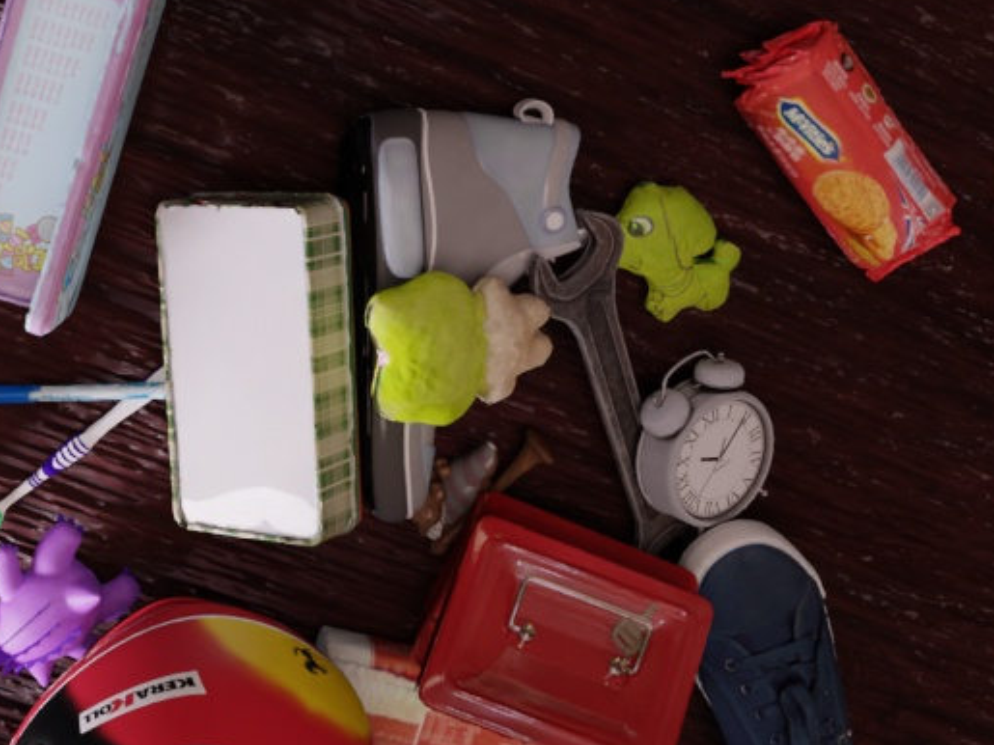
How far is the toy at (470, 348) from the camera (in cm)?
101.9
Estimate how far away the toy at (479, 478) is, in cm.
112.8
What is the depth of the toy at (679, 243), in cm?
111.9
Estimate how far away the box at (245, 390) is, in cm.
104.9
